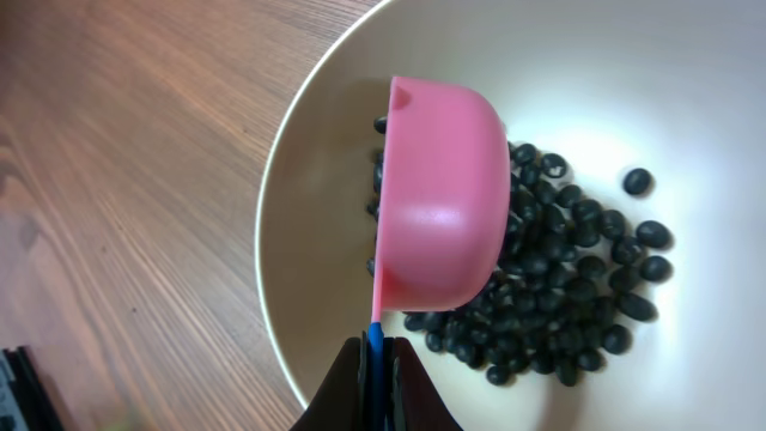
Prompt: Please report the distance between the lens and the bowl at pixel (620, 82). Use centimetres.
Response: I'd say 13.1cm.

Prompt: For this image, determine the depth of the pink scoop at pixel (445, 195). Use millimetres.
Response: It's about 91mm away.

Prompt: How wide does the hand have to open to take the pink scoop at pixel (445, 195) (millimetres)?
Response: 31mm, roughly.

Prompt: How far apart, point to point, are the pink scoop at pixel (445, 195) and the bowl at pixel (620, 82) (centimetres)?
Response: Straight line: 8.8cm.

